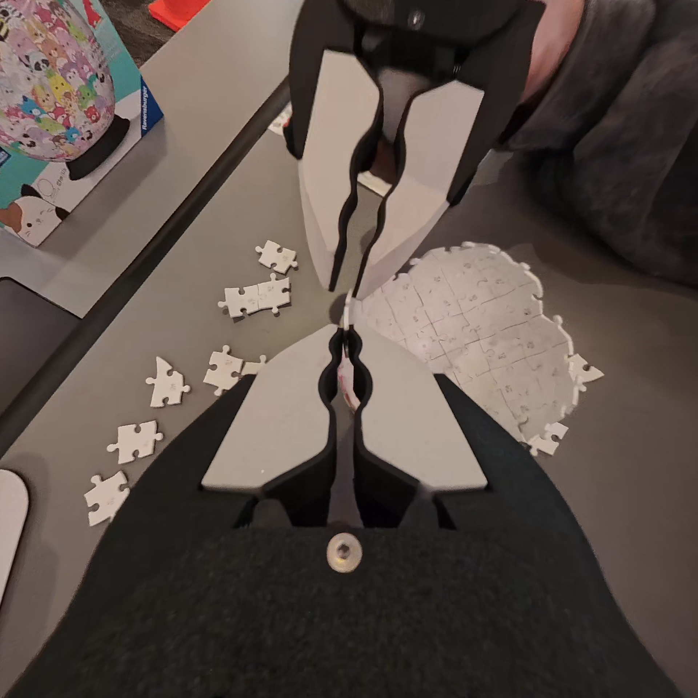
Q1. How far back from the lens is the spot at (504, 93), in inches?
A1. 4 inches.

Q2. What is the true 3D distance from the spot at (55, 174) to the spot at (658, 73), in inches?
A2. 18 inches.

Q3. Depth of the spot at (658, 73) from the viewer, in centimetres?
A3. 17 centimetres.

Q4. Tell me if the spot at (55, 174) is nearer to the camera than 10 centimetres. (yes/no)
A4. No.

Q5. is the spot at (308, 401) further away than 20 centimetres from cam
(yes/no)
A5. No.

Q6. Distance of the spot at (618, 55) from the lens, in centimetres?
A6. 17 centimetres.

